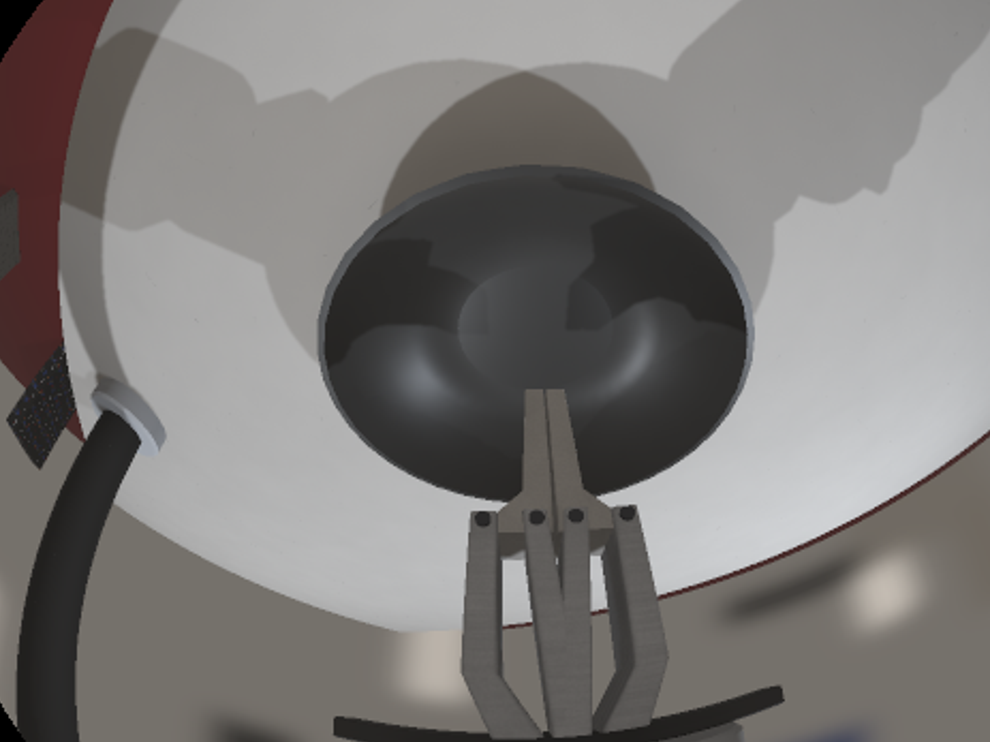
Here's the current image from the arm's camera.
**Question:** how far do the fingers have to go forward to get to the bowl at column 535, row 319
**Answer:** Approximately 3.7 centimetres.

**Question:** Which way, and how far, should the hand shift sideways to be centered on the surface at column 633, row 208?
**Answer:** Right 2.7 centimetres.

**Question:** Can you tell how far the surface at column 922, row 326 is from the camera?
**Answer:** Approximately 16.9 centimetres.

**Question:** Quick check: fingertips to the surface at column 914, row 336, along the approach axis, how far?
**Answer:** Approximately 3.4 centimetres.

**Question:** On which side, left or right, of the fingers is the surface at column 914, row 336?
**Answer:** Right.

